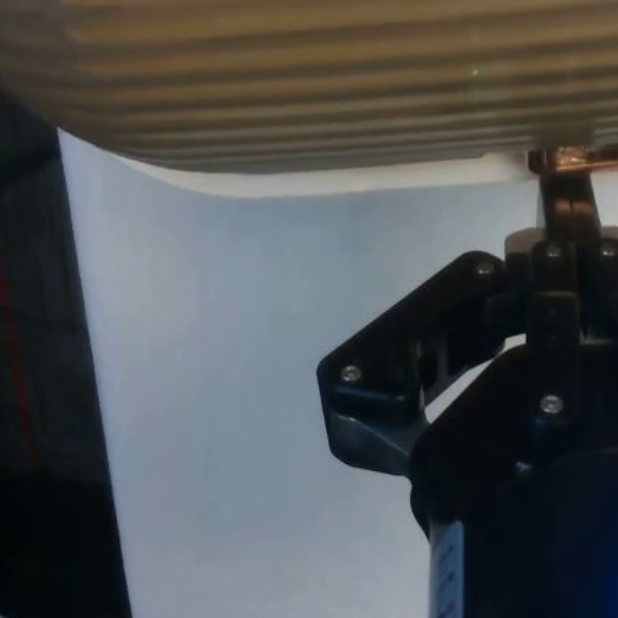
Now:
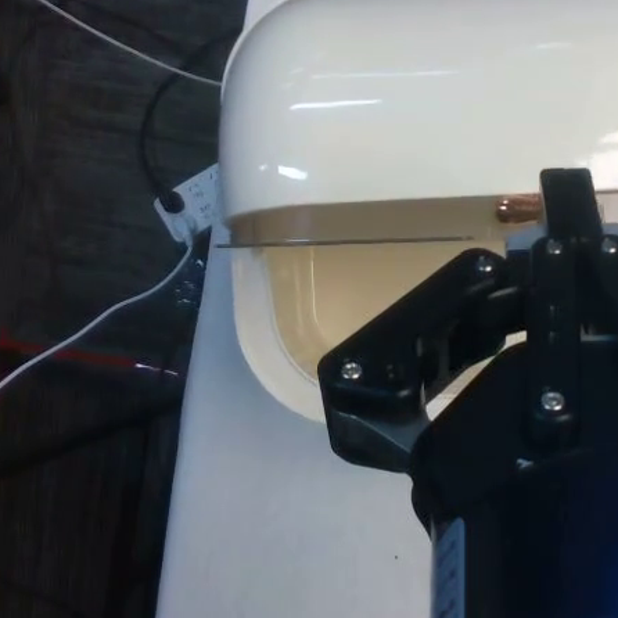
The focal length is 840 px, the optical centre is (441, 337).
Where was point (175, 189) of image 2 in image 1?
out of view
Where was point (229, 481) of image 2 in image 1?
[150, 249]
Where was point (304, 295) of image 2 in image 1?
out of view
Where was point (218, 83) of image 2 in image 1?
out of view
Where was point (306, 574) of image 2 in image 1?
[287, 369]
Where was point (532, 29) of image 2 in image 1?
out of view
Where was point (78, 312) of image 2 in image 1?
out of view
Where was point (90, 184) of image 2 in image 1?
out of view
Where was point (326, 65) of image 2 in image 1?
out of view
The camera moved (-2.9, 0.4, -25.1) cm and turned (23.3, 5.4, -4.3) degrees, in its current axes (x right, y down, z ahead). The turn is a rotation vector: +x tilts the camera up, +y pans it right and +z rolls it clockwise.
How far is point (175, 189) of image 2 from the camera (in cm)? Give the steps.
In image 1: out of view, so can't triangulate
Estimated depth ≈ 143.1 cm
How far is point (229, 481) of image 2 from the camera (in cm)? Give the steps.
In image 1: (150, 249)
Lens distortion: small
Corrected for the turn = (150, 249) rotated by (-23.3, -5.4, 4.3) degrees = (39, 575)
Parallax in x = 39 - 229 = -190 px
Pixels from centre = 39 - 441 = -402 px
Depth = (focal length * move right - pixels from centre * move ahead) / parallax = (840 * (-2.9) - (-402) * (-25.1)) / (-190) = (-2436 - 10090.2) / (-190) = -12526.2 / (-190) = 65.9 cm
